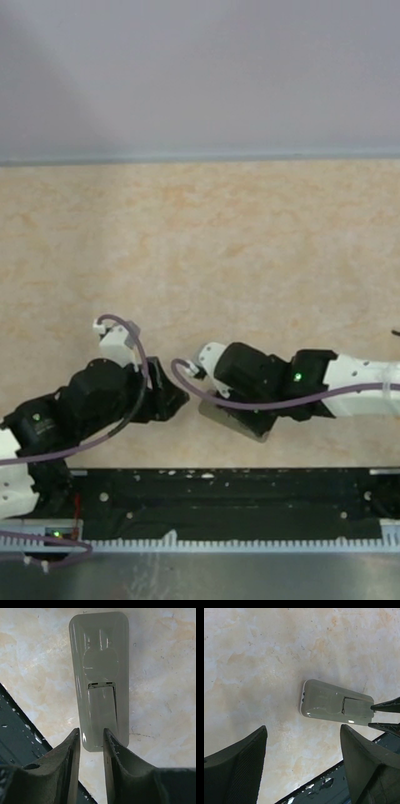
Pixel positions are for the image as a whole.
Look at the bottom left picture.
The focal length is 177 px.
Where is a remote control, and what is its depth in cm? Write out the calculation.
Pixel: (100, 677)
Endpoints: (75, 684), (128, 679)
Size in the image = √((128 - 75)² + (684 - 679)²) = 53 px
Real size ≈ 4.7 cm
Depth = focal length × real size / size in the image = 177 × 4.7 / 53 = 15.7 cm
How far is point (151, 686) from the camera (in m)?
0.176
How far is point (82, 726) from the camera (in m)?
0.171
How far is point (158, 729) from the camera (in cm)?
19.4
